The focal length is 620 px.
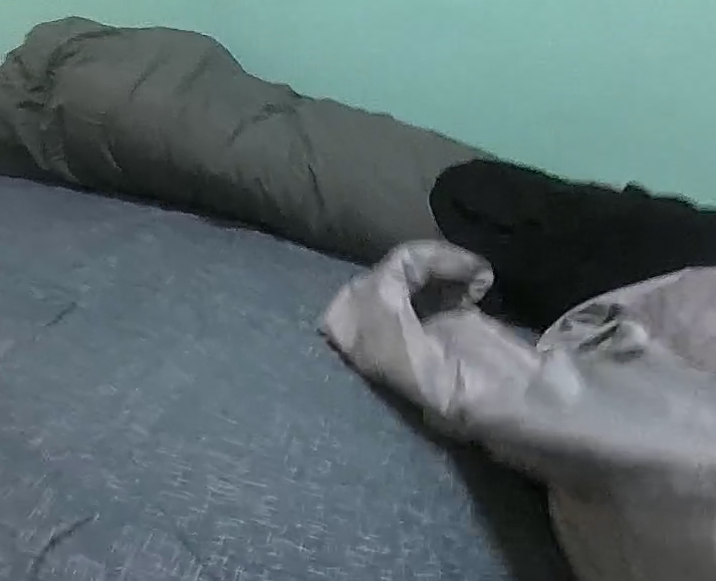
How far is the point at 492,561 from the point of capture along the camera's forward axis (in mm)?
423

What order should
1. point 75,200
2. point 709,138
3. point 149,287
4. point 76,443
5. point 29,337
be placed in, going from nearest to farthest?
point 76,443, point 29,337, point 149,287, point 75,200, point 709,138

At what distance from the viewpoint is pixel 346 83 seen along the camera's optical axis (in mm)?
1080

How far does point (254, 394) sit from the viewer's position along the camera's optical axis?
0.540 meters

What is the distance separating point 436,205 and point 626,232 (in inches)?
10.61

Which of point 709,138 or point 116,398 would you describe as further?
point 709,138

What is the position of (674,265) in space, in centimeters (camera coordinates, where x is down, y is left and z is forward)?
(-5.8, -44.9, 81.1)

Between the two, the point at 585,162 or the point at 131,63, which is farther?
the point at 585,162

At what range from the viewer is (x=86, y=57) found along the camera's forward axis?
85.0 cm

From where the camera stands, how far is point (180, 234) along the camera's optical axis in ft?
2.674

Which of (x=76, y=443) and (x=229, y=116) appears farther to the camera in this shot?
(x=229, y=116)

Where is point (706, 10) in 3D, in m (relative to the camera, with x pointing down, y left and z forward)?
(-0.586, -0.629, 0.960)

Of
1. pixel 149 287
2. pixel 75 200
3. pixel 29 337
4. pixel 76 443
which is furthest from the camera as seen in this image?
pixel 75 200

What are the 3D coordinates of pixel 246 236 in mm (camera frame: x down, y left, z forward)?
(-81, 156, 865)

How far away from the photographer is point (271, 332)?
2.159 feet

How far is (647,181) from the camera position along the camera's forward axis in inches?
43.06

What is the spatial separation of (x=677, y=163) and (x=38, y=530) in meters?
1.176

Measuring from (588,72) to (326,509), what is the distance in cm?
94.4

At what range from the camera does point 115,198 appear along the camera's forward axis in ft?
2.902

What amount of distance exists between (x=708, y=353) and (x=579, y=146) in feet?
1.580

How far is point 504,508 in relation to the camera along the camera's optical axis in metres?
0.488

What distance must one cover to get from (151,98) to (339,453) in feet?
2.033

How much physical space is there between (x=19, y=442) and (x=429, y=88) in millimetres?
902
